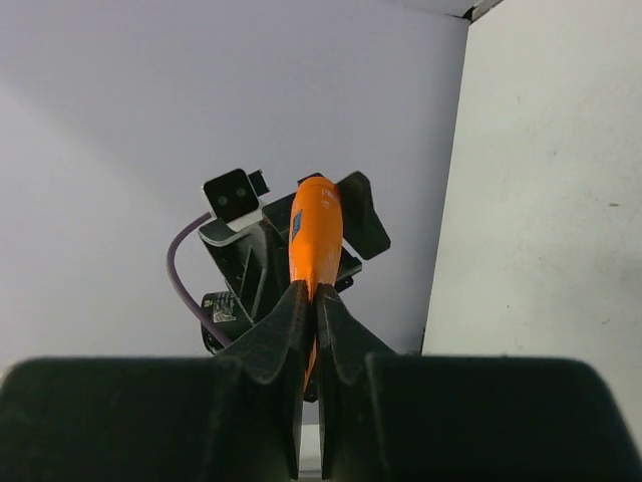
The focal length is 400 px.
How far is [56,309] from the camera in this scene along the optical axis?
0.782 m

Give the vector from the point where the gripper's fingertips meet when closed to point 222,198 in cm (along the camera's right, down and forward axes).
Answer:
(-8.4, -5.6, 20.6)

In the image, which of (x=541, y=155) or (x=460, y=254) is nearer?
(x=541, y=155)

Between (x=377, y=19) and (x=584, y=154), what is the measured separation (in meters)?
0.530

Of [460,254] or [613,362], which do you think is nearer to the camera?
[613,362]

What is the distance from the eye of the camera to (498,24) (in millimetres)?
697

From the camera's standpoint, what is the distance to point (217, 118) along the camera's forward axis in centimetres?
79.1

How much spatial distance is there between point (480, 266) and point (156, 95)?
2.248 feet

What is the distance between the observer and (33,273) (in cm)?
76.8

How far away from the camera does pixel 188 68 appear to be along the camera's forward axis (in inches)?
30.35

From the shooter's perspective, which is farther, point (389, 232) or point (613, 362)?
point (389, 232)

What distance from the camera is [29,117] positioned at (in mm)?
735

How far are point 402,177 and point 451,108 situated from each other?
0.187 m

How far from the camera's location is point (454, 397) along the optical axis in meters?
0.031

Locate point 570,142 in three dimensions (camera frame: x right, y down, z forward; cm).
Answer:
(32.8, -12.7, 51.0)

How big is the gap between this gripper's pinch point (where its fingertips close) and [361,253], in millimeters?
139

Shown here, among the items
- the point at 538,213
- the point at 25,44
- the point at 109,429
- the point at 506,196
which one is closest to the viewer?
the point at 109,429

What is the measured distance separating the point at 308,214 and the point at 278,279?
8.6cm

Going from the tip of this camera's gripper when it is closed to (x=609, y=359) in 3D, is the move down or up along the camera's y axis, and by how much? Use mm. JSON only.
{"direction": "down", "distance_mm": 112}

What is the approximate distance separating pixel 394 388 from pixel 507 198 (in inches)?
26.21

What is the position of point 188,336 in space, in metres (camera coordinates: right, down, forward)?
(-0.276, 0.205, 0.831)

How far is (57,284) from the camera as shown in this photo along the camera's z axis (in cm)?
77.7

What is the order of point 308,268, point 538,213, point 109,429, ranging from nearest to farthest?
point 109,429
point 308,268
point 538,213

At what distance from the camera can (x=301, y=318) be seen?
0.350 feet

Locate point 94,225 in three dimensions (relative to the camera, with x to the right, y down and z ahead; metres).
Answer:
(-0.443, -0.028, 0.775)

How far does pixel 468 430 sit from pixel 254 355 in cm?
5.5

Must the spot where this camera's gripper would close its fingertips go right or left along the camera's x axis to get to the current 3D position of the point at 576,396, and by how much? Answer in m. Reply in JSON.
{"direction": "right", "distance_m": 0.024}
